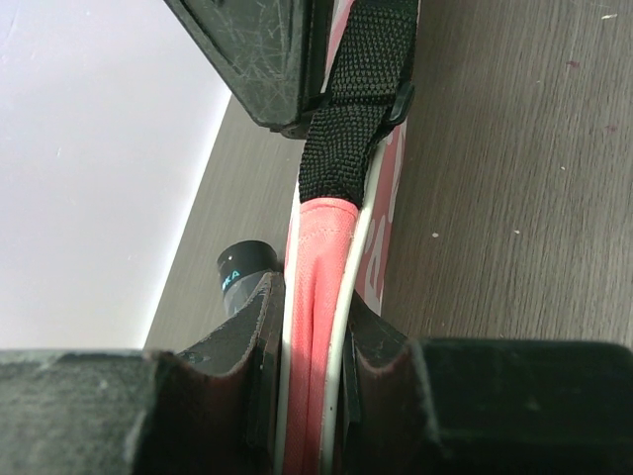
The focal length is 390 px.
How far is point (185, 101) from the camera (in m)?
0.711
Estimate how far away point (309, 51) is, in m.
0.100
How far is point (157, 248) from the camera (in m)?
0.692
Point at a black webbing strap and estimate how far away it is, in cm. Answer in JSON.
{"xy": [370, 89], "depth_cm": 10.3}
